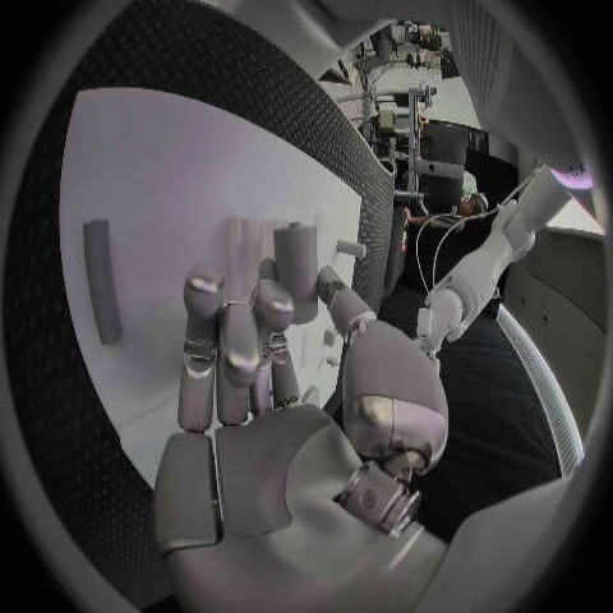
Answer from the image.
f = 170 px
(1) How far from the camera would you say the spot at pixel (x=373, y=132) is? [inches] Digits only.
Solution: 38.2
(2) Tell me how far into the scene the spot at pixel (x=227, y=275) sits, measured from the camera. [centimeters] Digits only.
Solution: 12.4
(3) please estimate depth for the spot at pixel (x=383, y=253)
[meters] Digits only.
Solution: 0.565
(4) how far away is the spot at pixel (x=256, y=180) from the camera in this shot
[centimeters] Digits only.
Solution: 12.4
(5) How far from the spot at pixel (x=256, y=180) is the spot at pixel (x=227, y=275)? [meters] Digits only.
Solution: 0.066
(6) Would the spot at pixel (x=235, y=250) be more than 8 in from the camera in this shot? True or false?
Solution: false
